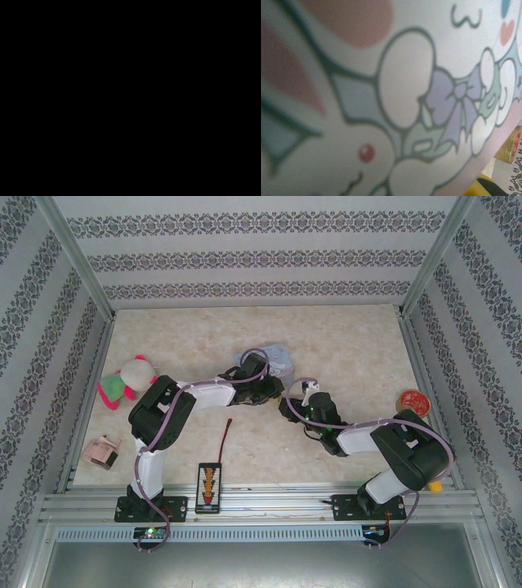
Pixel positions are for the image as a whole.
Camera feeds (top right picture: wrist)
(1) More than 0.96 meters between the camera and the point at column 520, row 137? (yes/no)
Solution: No.
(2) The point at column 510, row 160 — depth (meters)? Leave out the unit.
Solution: 0.369
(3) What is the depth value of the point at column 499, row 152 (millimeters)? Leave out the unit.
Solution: 377
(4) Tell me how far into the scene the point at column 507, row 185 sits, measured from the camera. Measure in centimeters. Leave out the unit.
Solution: 48.9
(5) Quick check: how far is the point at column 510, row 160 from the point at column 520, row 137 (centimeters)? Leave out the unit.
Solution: 8.8
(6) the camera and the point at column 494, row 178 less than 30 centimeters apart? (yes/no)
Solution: No.
